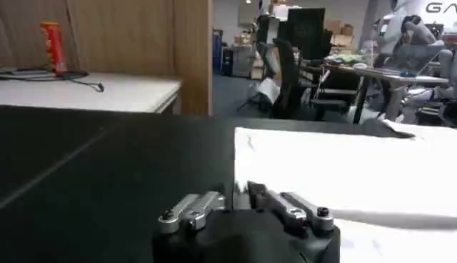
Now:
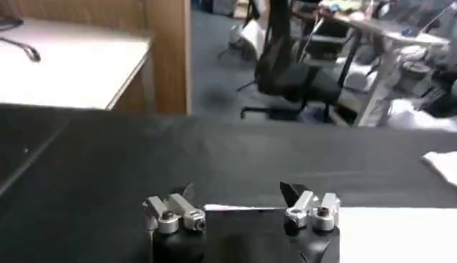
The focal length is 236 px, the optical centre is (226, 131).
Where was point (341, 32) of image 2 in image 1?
[351, 86]
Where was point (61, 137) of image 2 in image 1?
[123, 123]
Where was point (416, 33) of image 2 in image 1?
[414, 74]
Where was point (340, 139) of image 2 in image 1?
[329, 127]
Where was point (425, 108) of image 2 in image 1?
hidden
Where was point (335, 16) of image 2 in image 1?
[340, 66]
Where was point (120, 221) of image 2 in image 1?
[165, 157]
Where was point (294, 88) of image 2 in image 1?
hidden
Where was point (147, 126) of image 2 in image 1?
[181, 120]
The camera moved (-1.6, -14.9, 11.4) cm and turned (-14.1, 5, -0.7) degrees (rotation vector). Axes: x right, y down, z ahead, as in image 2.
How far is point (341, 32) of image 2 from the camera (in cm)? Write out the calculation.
In image 1: (351, 86)
Lens distortion: small
Corrected for the turn = (351, 86) rotated by (14.1, -5, 0.7) degrees = (335, 26)
Disparity in x = 335 - 341 = -6 px, too small to triangulate
Depth ≈ 332.9 cm
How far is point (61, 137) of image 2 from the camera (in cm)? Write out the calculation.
In image 1: (123, 123)
Lens distortion: small
Corrected for the turn = (123, 123) rotated by (14.1, -5, 0.7) degrees = (93, 60)
Disparity in y = 60 - 137 = -77 px
Pixels from centre = 60 - 131 = -71 px
Depth = (focal length · move down - pixels from centre · move ahead) / disparity = (236 · (-14.9) - (-71) · 11.4) / (-77) = (-3516.4 - (-809.4)) / (-77) = -2707 / (-77) = 35.2 cm
